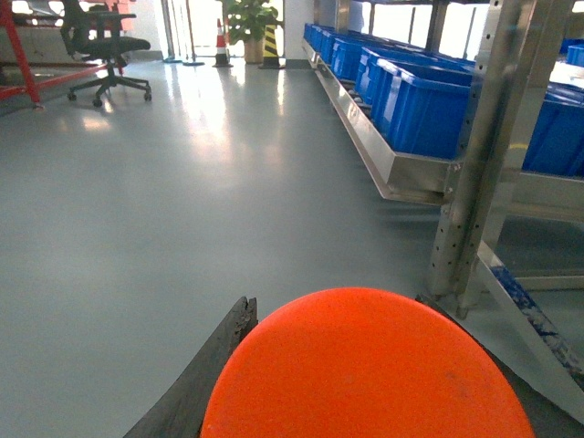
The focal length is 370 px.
Q1. Does the spot at pixel <542, 15> lie beyond 30 cm of the camera?
A) Yes B) No
A1. A) Yes

Q2. Tell me if the spot at pixel <559, 349> is nearer to the camera than 130 cm.
A) Yes B) No
A2. A) Yes

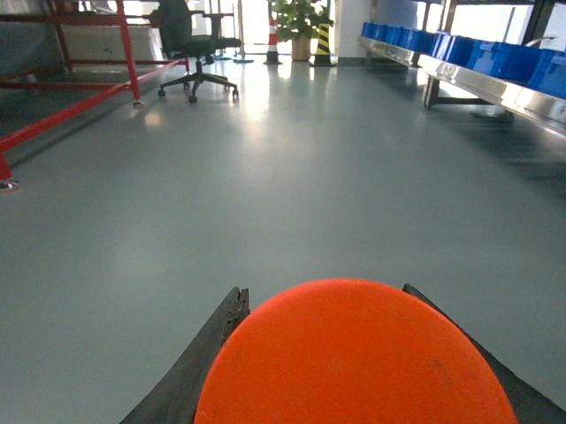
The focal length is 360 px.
Q3. Does the spot at pixel <228, 381> lie beyond 20 cm of the camera?
A) Yes B) No
A3. B) No

Q4. Tell me if the spot at pixel <499, 391> is nearer to the camera than 3 cm.
A) Yes B) No
A4. B) No

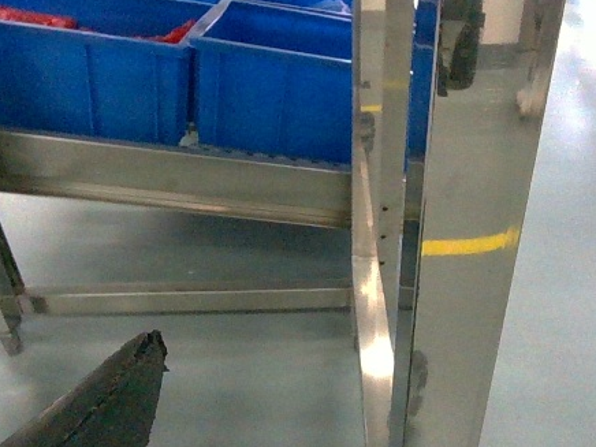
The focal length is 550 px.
Q5. Does the spot at pixel <71, 114> lie beyond 40 cm of the camera?
A) No B) Yes
A5. B) Yes

Q6. Tell me if the spot at pixel <509, 194> is nearer to the camera than 50 cm.
A) Yes B) No
A6. A) Yes

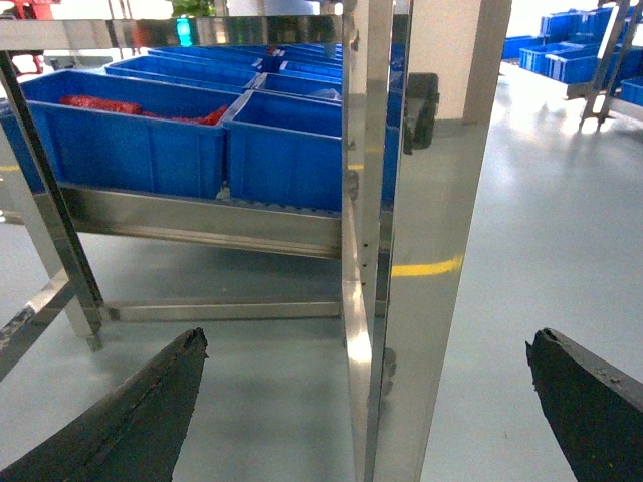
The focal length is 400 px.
Q7. Does the spot at pixel <187, 347> lie beyond 5 cm of the camera?
A) Yes B) No
A7. A) Yes

Q8. Tell me if the spot at pixel <394, 275> is nearer to the camera than 13 cm.
A) Yes B) No
A8. B) No

